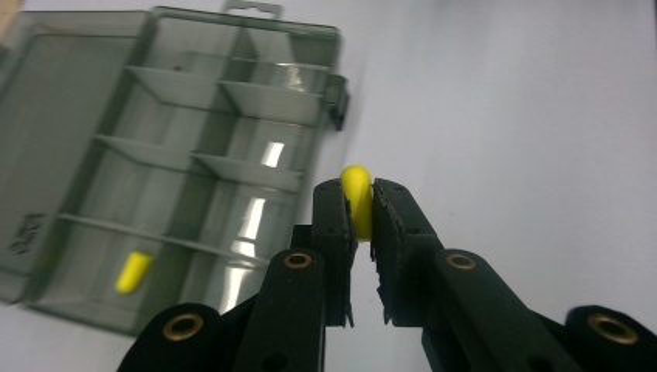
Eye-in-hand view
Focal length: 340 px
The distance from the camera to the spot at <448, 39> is 25.0 cm.
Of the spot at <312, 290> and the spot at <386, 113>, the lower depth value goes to the spot at <312, 290>.
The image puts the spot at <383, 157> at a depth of 22.7 cm.
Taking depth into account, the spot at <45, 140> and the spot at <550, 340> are 31.2 cm apart.
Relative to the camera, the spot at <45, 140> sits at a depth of 24.3 cm.
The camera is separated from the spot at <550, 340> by 5.0 cm.
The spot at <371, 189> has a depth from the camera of 9.3 cm.
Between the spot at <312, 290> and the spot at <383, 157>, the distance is 17.5 cm.
